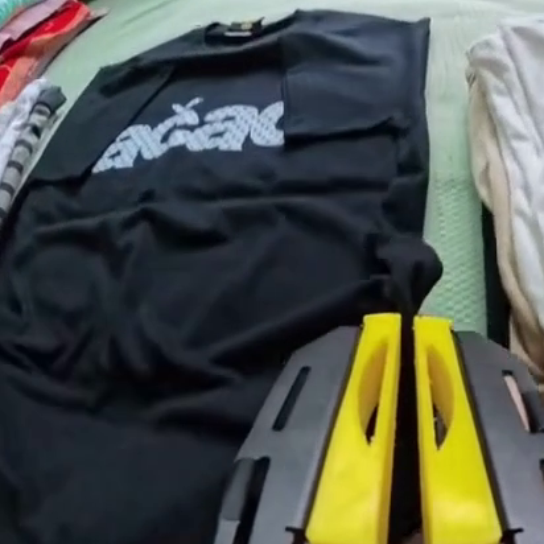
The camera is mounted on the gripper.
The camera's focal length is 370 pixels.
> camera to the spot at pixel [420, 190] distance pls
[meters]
0.287 m
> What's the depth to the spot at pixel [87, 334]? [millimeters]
330 mm
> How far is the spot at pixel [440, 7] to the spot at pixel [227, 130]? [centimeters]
41.5 cm
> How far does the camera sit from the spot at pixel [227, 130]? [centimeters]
40.8 cm
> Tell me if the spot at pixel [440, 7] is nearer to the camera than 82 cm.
yes
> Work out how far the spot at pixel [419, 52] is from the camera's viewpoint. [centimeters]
40.0 cm
